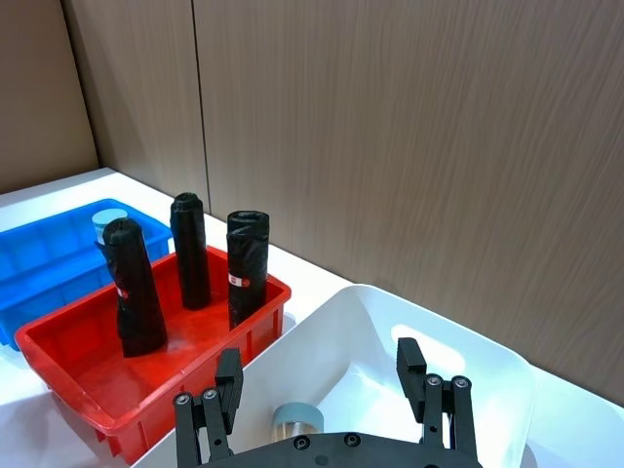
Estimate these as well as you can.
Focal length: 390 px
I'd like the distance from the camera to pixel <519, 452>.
261 millimeters
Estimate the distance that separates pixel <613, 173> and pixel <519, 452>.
266 millimeters
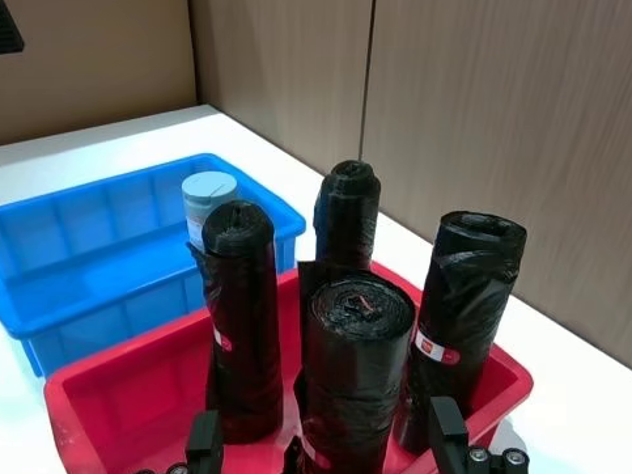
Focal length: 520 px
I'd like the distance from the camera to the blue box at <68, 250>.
490 millimeters
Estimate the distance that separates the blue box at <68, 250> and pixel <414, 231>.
356 millimeters
